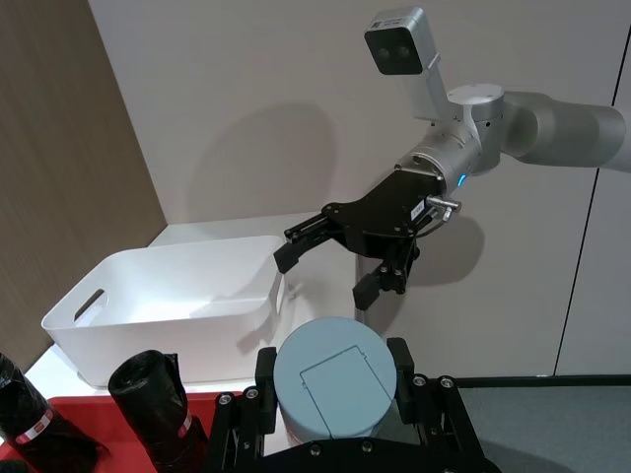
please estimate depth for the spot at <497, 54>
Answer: approx. 75.6 cm
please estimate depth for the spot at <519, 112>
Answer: approx. 40.4 cm
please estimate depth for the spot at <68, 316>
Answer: approx. 52.2 cm
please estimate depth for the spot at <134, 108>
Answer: approx. 85.2 cm
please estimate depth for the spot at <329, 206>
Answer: approx. 33.5 cm
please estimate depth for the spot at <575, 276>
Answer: approx. 100.6 cm
